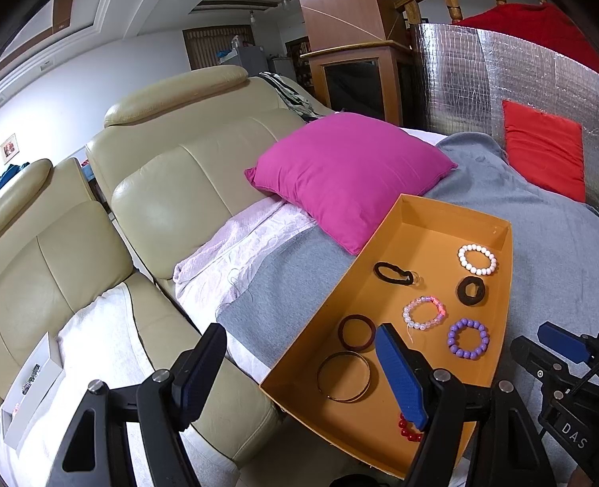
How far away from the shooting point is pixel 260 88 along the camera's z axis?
0.80 metres

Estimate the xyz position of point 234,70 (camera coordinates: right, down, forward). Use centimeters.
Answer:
(-22.8, -61.5, 68.1)

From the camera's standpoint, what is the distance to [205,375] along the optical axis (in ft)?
0.26

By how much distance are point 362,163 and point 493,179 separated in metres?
0.42

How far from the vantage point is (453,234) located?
1.172 feet

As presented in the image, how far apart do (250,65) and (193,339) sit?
4.56 meters

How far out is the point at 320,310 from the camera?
25.5cm

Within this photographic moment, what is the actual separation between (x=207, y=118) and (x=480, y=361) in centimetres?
82.6

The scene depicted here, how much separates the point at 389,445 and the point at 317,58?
50.42 inches

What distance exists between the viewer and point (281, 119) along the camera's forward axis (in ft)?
2.41

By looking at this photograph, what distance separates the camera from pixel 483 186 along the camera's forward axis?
49.5cm

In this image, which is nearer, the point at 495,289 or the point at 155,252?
the point at 495,289

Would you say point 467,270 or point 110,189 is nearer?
point 467,270

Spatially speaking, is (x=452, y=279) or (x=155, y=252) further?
(x=155, y=252)

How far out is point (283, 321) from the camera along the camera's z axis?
0.33 meters

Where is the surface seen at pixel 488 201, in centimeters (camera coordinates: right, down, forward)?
(44.7, -11.1, 44.4)

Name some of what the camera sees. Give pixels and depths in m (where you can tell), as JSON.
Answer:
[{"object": "purple bead bracelet", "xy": [469, 339]}, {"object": "pink-and-clear bracelet", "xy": [424, 311]}, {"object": "black hair tie", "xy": [395, 273]}, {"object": "dark bangle", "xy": [357, 333]}, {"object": "white bead bracelet", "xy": [478, 260]}, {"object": "orange box", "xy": [502, 308], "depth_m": 0.207}]

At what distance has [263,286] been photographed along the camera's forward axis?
1.246 ft
